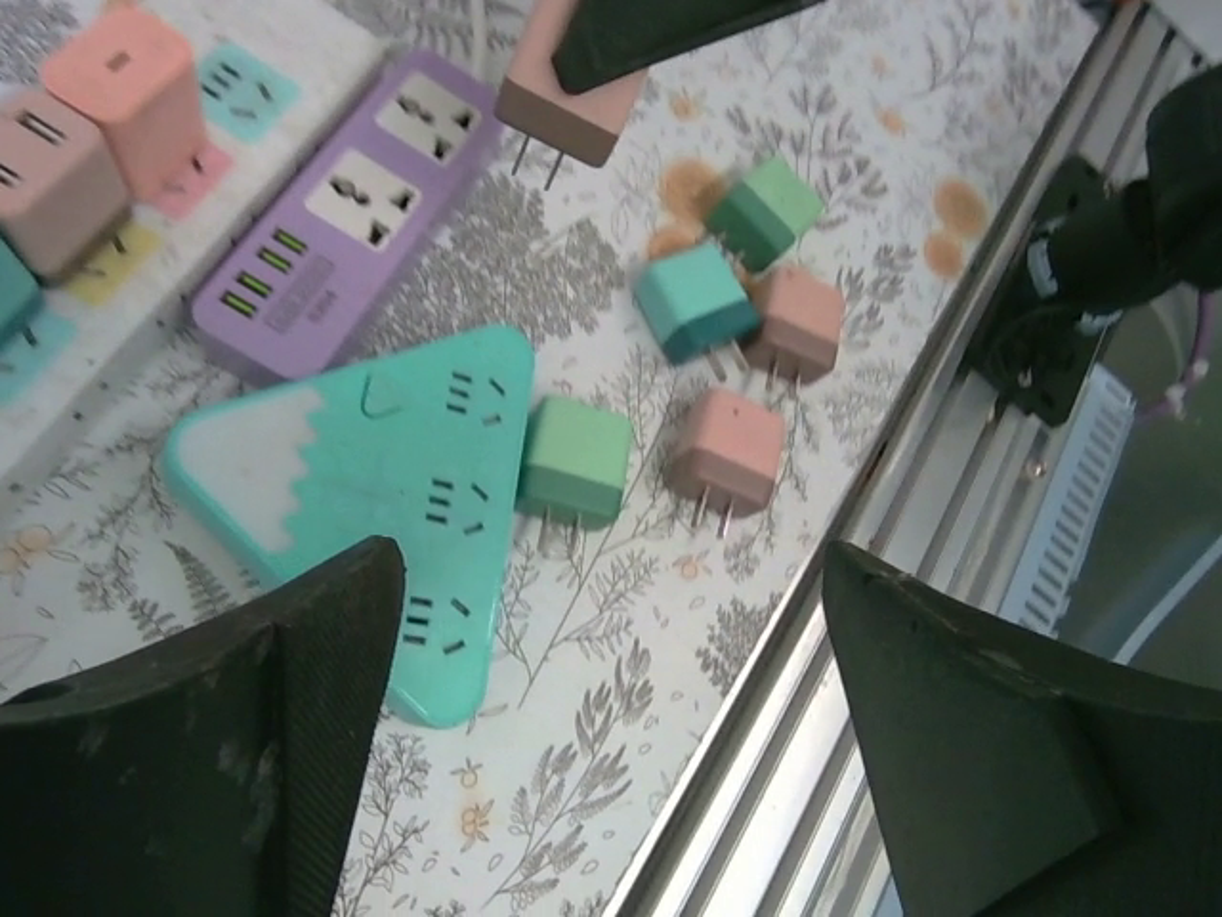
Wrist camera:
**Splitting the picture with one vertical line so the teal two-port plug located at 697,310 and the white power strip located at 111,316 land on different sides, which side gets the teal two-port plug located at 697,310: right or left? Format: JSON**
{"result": "right"}

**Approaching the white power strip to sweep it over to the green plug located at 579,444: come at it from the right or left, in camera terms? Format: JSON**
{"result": "left"}

